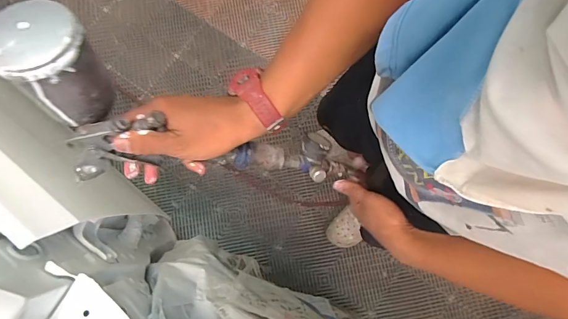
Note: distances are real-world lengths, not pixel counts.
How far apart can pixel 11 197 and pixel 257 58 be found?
123.9cm

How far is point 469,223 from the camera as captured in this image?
0.421 meters

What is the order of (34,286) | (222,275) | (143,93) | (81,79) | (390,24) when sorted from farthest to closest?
(143,93) → (222,275) → (34,286) → (81,79) → (390,24)

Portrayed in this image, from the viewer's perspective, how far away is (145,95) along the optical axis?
1.577 m

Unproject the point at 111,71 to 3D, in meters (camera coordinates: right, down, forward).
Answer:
(-0.728, -0.372, 1.605)

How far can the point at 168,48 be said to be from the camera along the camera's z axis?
1607 mm

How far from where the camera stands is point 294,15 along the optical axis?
1651mm

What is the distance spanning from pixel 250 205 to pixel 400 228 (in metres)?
0.972

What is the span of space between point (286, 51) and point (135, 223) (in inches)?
23.34

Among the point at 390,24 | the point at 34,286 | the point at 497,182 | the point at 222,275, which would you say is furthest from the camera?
the point at 222,275

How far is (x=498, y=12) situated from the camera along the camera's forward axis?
0.737 ft

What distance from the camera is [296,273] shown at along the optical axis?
1.374 meters

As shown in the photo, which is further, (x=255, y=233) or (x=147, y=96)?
(x=147, y=96)

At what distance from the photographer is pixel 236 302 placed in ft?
2.400

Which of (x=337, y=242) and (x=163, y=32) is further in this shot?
(x=163, y=32)

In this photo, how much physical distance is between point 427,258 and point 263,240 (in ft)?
3.192

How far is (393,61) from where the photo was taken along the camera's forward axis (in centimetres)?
33.7

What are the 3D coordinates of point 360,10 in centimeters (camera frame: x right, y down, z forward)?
(7.4, -14.4, 36.7)

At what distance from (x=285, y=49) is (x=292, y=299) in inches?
27.76

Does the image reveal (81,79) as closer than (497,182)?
No

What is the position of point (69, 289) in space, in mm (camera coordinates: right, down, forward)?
(-294, 179, 524)

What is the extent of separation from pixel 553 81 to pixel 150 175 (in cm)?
39.7

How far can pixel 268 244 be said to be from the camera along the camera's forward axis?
1401 millimetres
